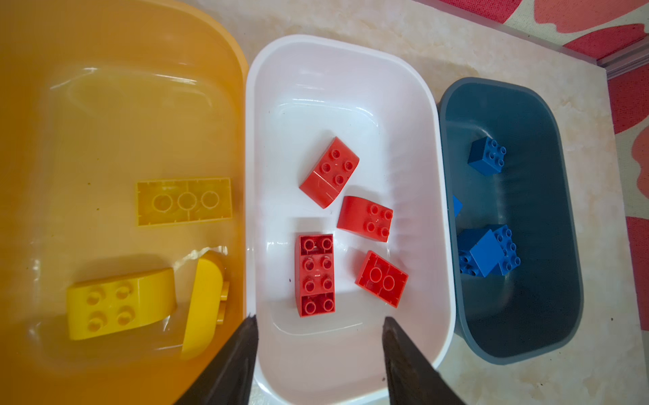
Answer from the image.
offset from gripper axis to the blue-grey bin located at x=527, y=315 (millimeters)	right by 234, down by 136
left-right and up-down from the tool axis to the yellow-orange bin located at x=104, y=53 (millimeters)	left by 160, up by 103
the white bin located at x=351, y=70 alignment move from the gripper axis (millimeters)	right by 30, up by 92
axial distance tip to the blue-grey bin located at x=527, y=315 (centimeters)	11
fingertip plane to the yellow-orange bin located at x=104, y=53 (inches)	5
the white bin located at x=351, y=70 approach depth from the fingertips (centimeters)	16
